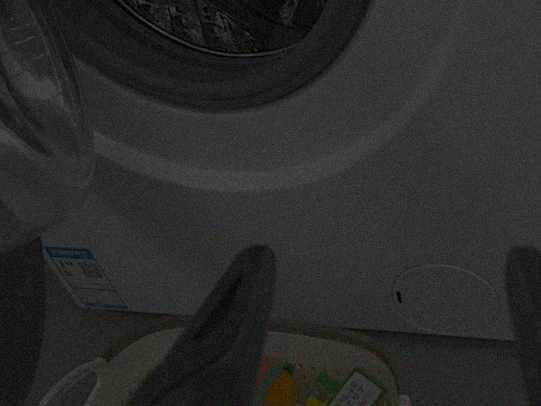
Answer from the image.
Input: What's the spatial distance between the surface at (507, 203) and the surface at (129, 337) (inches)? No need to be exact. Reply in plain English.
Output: Just about 15 inches.
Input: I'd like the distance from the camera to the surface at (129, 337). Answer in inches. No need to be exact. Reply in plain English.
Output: Roughly 23 inches.
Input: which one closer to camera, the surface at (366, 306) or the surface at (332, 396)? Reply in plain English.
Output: The surface at (332, 396) is the nearer one.
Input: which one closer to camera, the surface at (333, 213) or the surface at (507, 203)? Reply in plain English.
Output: The surface at (507, 203) is in front.
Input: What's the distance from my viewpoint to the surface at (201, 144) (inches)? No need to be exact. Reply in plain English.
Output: I'd say 23 inches.
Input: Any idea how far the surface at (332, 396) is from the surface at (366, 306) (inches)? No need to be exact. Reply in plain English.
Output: Roughly 6 inches.
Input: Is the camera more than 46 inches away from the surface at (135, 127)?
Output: Nope.
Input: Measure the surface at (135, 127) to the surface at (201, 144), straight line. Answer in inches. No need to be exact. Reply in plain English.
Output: About 3 inches.
